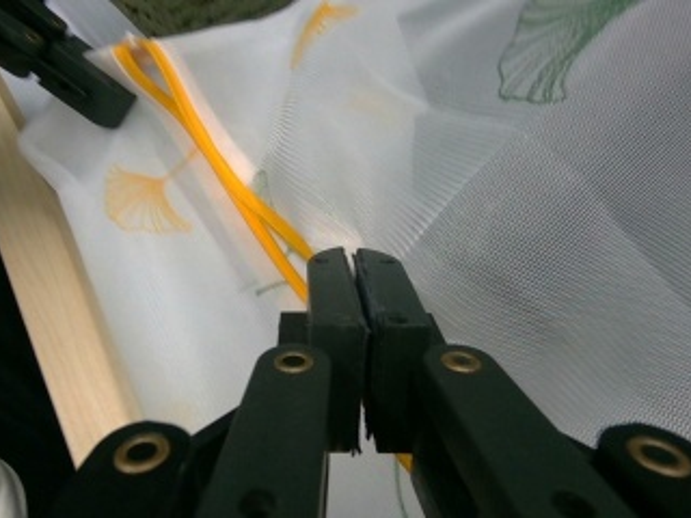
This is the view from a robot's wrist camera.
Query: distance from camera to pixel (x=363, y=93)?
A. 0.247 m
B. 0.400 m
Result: A. 0.247 m
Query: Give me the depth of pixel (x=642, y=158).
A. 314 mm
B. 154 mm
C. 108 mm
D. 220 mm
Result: D. 220 mm
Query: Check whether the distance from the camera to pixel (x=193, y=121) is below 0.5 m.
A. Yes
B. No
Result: A. Yes
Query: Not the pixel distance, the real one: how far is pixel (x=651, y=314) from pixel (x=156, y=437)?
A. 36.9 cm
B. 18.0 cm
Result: B. 18.0 cm
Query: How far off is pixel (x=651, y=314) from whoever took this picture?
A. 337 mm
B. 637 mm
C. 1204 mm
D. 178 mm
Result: D. 178 mm
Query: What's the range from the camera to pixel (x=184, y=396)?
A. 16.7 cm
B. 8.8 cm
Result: A. 16.7 cm
